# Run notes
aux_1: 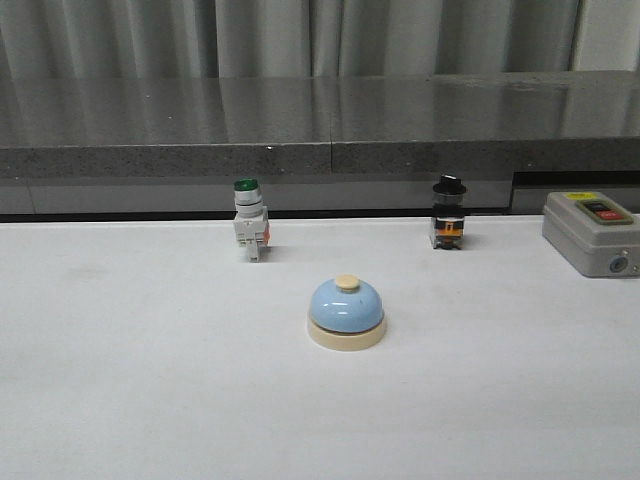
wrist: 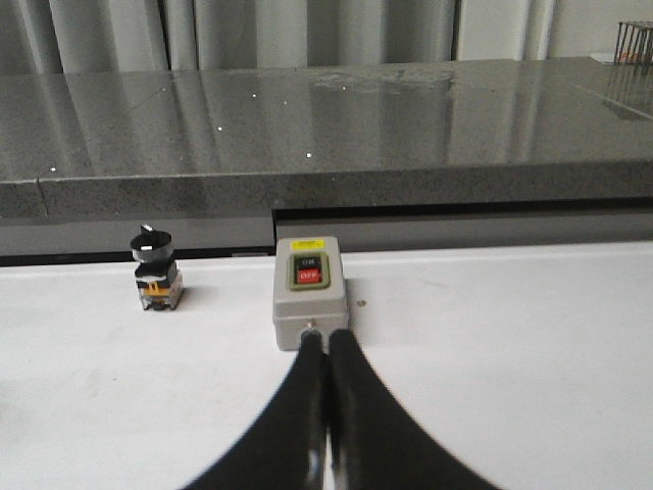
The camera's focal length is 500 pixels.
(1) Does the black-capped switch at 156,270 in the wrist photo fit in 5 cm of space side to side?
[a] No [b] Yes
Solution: b
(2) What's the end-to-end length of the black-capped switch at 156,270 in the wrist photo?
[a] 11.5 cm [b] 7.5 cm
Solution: b
